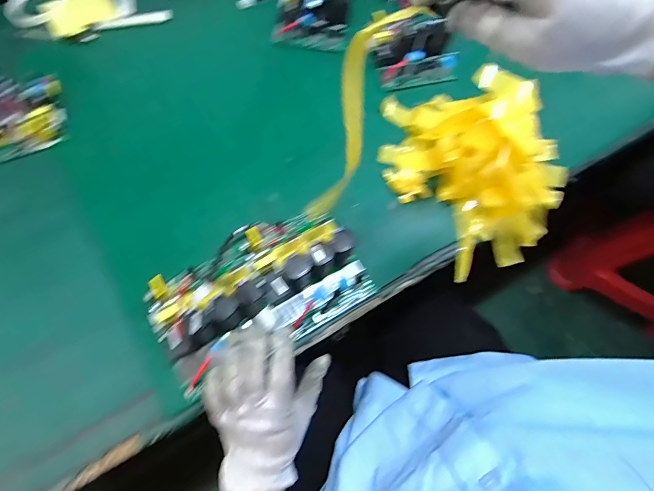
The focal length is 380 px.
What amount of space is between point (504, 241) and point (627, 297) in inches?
35.81

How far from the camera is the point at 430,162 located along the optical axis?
0.521 meters

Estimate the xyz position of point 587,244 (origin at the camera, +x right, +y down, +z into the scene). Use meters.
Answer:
(0.732, -0.007, 1.135)

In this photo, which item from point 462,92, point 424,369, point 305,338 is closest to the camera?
point 305,338

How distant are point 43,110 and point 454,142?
569mm

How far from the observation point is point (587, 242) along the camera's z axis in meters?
1.128

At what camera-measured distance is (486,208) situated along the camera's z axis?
0.511 m

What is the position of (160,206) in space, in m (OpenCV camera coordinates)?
(-0.322, -0.077, 0.719)

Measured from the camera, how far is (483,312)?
1369 millimetres

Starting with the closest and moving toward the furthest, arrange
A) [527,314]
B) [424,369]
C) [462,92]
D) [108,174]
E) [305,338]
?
[305,338]
[424,369]
[462,92]
[108,174]
[527,314]

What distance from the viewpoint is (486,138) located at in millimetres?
463

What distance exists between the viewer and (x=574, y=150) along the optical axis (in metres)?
0.608

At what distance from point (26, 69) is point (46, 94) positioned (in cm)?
9.3

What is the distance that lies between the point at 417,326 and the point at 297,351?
33.1cm

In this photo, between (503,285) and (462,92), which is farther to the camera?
(503,285)

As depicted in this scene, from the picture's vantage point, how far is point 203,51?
0.673m

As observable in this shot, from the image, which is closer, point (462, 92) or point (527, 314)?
point (462, 92)

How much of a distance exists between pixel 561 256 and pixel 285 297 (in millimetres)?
1081

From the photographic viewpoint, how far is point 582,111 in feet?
1.866

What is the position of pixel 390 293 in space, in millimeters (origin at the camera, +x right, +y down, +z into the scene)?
(77, 57, 490)

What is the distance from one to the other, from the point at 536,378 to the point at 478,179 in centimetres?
26.8

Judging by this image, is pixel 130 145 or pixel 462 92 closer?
pixel 462 92

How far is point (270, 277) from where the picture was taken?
462 mm
